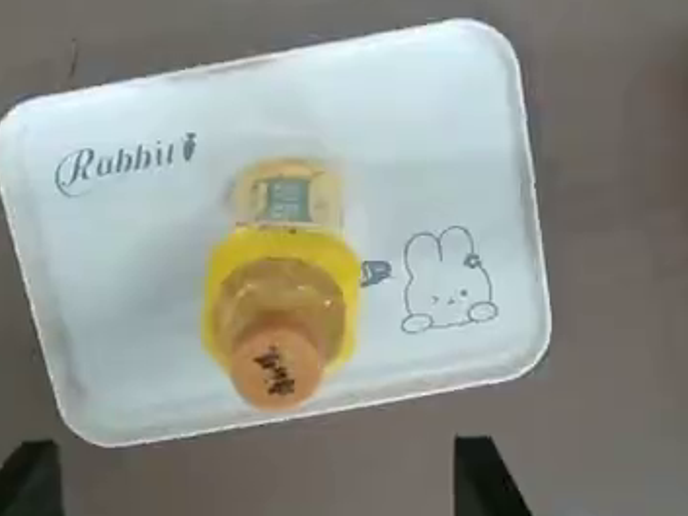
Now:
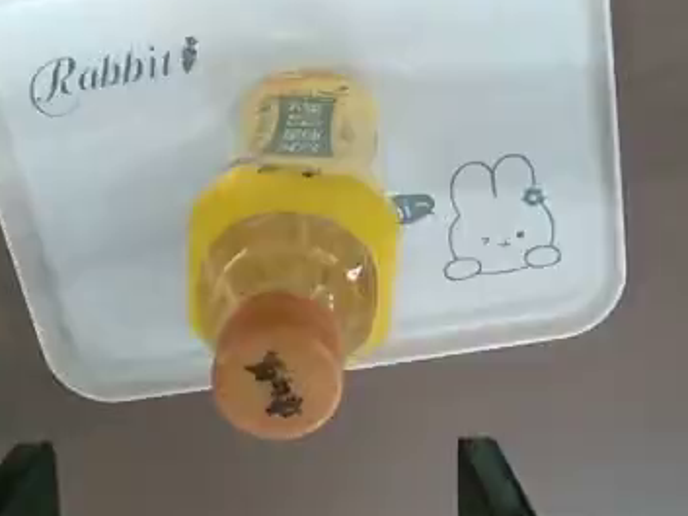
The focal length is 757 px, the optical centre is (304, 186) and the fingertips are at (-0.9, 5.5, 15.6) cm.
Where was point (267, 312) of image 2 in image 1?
[269, 318]
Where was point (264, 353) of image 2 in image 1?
[267, 348]
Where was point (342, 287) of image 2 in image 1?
[321, 311]
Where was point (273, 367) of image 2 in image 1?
[274, 358]
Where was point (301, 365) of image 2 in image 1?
[293, 357]
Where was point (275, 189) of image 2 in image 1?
[268, 242]
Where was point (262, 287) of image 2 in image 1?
[262, 308]
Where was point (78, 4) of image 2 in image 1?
[99, 106]
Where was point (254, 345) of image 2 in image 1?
[259, 342]
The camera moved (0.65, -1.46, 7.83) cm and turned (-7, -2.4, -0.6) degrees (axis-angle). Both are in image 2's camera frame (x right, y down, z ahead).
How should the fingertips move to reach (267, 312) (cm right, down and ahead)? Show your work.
Match in image 1: (269, 318)
Lens distortion: small
Corrected for the turn = (269, 318) rotated by (7, 2.4, 0.6) degrees = (300, 224)
Shift in y = 224 - 312 = -88 px
Pixels from centre = 224 - 186 = 38 px
Depth = (focal length × move down - pixels from centre × move ahead) / shift = (757 × (-1.46) - 38 × 7.83) / (-88) = (-1105.22 - 297.54) / (-88) = -1402.76 / (-88) = 15.9 cm
Right of the camera = (x - centre x) × depth / focal length = (267 - 304) × 15.9 / 757 = -0.8 cm
Down from the camera = (y - centre y) × depth / focal length = (312 - 186) × 15.9 / 757 = 2.6 cm
Offset = (right, down, depth) - fingertips = (-0.8, 2.6, 15.9) - (-0.9, 5.5, 15.6) = (0.1, -2.9, 0.3) cm
Is that point where the fingertips would close? no
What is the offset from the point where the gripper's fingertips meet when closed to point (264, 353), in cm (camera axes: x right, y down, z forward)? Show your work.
Match in image 1: (267, 348)
Lens distortion: small
Corrected for the turn = (267, 348) rotated by (7, 2.4, 0.6) degrees = (298, 253)
Shift in y = 253 - 353 = -100 px
Pixels from centre = 253 - 186 = 67 px
Depth = (focal length × move down - pixels from centre × move ahead) / shift = (757 × (-1.46) - 67 × 7.83) / (-100) = (-1105.22 - 524.61) / (-100) = -1629.83 / (-100) = 16.3 cm
Right of the camera = (x - centre x) × depth / focal length = (264 - 304) × 16.3 / 757 = -0.9 cm
Down from the camera = (y - centre y) × depth / focal length = (353 - 186) × 16.3 / 757 = 3.6 cm
Offset = (right, down, depth) - fingertips = (-0.9, 3.6, 16.3) - (-0.9, 5.5, 15.6) = (0.0, -1.9, 0.7) cm
Is that point where the fingertips would close? maybe
